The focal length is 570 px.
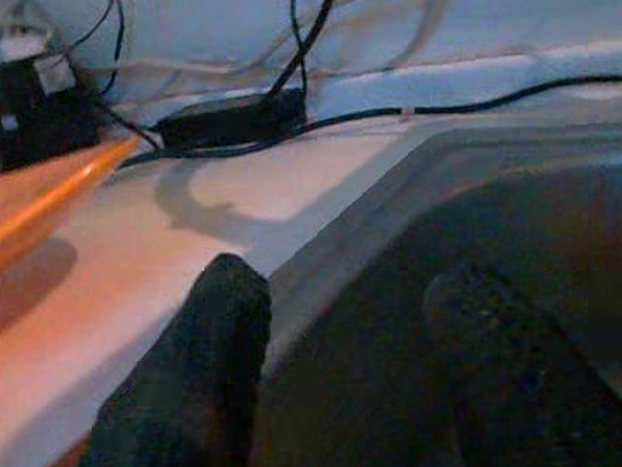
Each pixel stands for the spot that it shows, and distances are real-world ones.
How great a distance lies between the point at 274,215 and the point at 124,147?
120 mm

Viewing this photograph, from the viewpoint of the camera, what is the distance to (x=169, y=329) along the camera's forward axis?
0.08 m

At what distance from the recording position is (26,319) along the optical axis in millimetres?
281

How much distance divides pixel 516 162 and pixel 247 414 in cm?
29.4

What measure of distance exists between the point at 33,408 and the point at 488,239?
0.24m

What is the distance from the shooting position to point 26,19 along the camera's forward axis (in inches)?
26.26

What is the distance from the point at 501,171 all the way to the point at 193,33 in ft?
1.11

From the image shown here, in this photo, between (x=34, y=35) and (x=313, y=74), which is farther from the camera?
(x=34, y=35)

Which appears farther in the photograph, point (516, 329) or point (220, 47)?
point (220, 47)

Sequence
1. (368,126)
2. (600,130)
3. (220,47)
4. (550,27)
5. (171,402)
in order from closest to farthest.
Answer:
(171,402)
(600,130)
(550,27)
(368,126)
(220,47)

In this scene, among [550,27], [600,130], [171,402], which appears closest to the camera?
[171,402]

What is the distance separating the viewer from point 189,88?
56.4 centimetres

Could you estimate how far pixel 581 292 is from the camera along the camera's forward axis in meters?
0.34

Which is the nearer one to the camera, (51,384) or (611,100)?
(51,384)

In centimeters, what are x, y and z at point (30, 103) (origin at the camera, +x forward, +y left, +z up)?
(58.0, 28.7, 13.2)

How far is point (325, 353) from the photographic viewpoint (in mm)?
235

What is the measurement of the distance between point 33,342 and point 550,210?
11.01 inches

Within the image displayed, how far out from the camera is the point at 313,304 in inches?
9.43

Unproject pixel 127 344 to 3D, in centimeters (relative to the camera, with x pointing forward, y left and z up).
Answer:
(23.8, 7.7, -4.7)

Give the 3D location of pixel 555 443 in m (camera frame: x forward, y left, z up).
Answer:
(0.062, -0.027, -0.023)

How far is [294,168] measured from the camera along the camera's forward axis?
1.337ft

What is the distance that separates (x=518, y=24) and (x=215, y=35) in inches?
10.49

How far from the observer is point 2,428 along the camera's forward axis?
0.20 m
